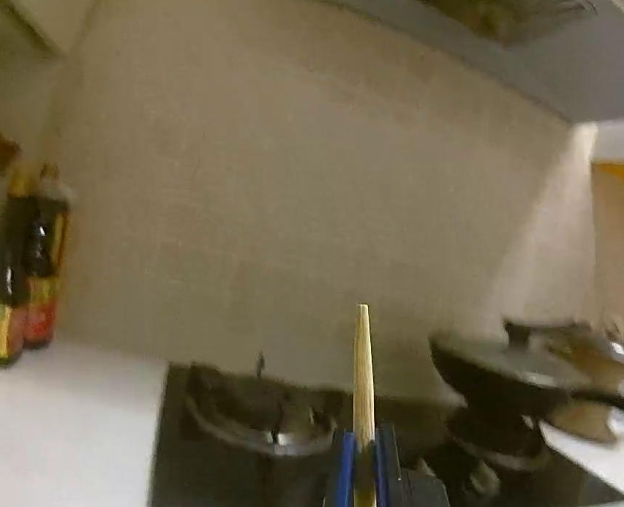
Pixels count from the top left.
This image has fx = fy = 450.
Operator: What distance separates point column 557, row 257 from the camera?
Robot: In this image, the depth of point column 557, row 257 is roughly 102.2 cm.
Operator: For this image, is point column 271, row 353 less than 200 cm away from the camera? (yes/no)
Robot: yes
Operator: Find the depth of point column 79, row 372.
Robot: From the lens, point column 79, row 372 is about 59.8 cm away.
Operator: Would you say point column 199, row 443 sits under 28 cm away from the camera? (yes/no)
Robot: no
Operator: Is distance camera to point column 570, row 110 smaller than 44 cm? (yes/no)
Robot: no
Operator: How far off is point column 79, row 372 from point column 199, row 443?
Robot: Point column 79, row 372 lies at a distance from point column 199, row 443 of about 25.3 cm.
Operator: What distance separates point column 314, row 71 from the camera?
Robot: In this image, the depth of point column 314, row 71 is roughly 84.8 cm.
